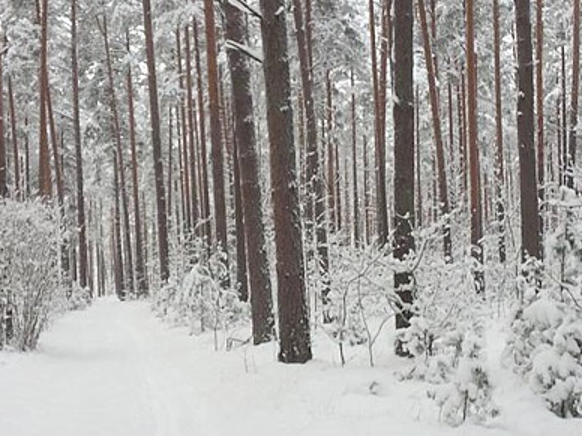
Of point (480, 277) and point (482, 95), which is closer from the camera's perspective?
point (480, 277)

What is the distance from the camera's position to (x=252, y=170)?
11.0 m

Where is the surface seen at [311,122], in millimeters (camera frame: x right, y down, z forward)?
(442, -2062, 15110)

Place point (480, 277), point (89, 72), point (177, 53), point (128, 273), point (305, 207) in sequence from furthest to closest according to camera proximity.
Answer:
point (128, 273) > point (89, 72) > point (177, 53) > point (305, 207) > point (480, 277)

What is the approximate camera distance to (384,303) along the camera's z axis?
10909 millimetres

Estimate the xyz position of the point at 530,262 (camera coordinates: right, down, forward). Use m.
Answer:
(3.16, 0.59, 9.13)

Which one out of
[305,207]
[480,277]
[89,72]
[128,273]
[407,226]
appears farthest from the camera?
[128,273]

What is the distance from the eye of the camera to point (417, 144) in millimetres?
29418

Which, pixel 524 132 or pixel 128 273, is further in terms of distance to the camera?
pixel 128 273

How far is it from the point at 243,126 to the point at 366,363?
4277 mm

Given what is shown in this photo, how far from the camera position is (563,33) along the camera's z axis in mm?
25035

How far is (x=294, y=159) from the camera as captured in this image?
9.39m

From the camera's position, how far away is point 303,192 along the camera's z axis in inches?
670

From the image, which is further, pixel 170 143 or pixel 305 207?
pixel 170 143

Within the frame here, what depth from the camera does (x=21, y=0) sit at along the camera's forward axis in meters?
24.9

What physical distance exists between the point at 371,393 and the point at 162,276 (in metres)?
15.7

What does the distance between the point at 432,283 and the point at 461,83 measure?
17.0 metres

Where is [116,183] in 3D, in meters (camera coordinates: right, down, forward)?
(-8.29, -1.63, 33.53)

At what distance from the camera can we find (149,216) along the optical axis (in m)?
58.0

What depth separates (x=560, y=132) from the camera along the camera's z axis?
2441 centimetres

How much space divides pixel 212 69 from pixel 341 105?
56.6 ft

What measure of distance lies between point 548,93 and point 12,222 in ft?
89.3

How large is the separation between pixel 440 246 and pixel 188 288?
20.0ft
